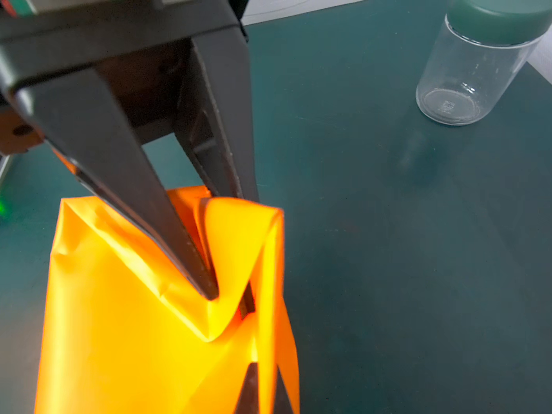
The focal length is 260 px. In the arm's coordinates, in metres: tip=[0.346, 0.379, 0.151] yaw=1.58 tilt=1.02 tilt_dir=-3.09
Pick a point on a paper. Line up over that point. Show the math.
Paper: pixel (125, 346)
Spot straight below the gripper: (267, 388)
Offset right in the picture ≈ -0.059 m
Offset up in the picture ≈ 0.013 m
Picture right, in the arm's axes = (cos(yaw), sin(yaw)) = (cos(1.58), sin(1.58)) = (-0.009, 1.000)
Picture up, in the arm's axes = (-sin(yaw), cos(yaw)) = (-1.000, -0.009)
Move = offset right × picture right + offset up × picture up = -0.059 × (-0.009, 1.000) + 0.013 × (-1.000, -0.009) = (-0.012, -0.059) m
Target = tip + move = (0.346, 0.379) + (-0.012, -0.059) = (0.334, 0.320) m
Length of the move = √((-0.012)² + (-0.059)²) = 0.060 m
Lined up already (within 0.02 m)? 0.060 ≥ 0.02, so no
